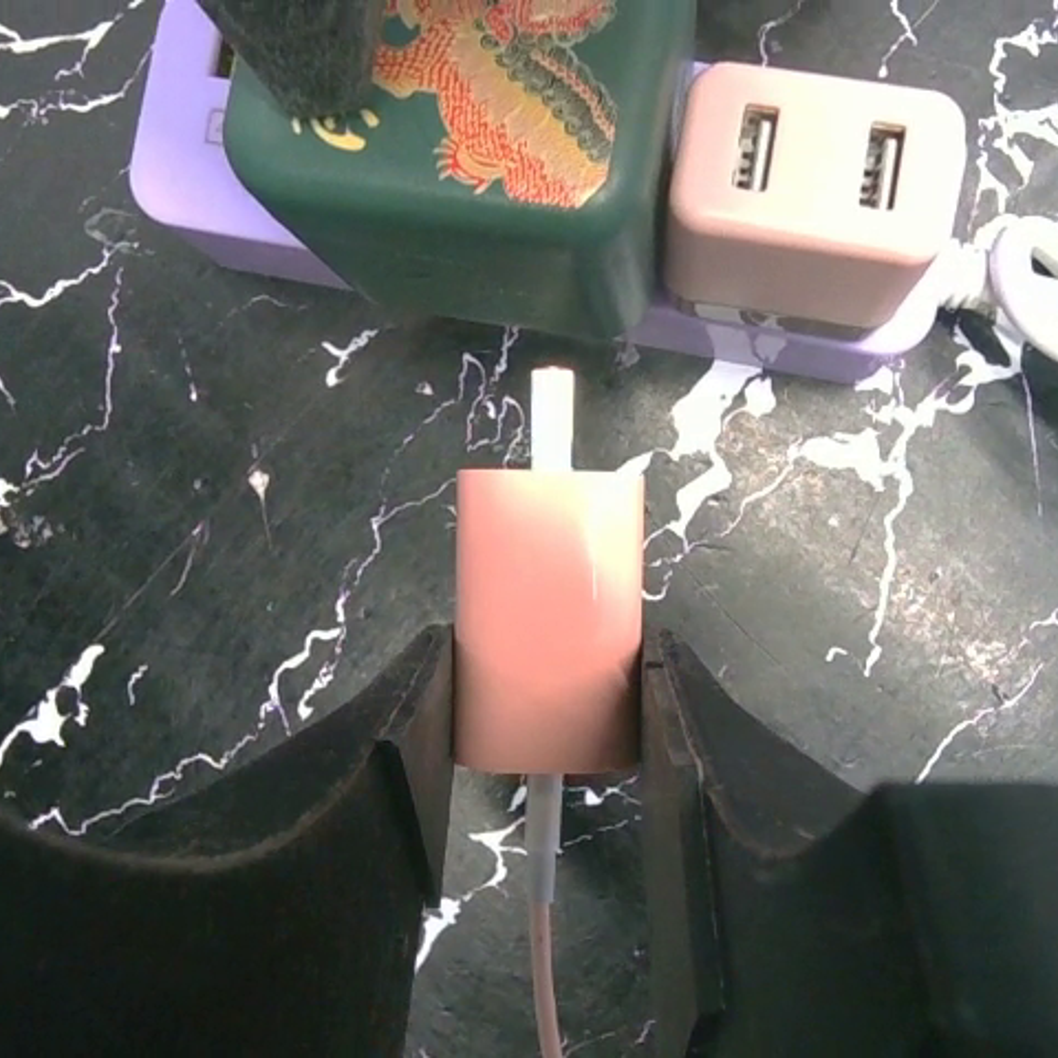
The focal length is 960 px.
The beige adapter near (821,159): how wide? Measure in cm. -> 4.0
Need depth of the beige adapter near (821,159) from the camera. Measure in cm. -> 13.3
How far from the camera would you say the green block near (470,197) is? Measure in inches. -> 4.7
